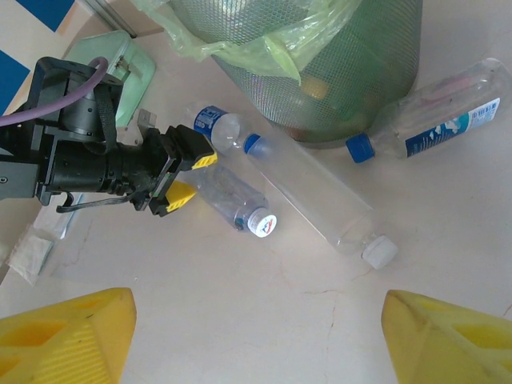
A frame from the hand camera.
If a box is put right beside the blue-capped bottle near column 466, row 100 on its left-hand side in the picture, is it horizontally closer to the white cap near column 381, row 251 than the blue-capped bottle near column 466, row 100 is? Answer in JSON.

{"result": "yes"}

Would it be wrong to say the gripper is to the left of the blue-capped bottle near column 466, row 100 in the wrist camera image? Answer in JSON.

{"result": "no"}

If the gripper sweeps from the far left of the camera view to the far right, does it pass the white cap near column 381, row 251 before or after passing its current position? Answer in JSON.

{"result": "after"}

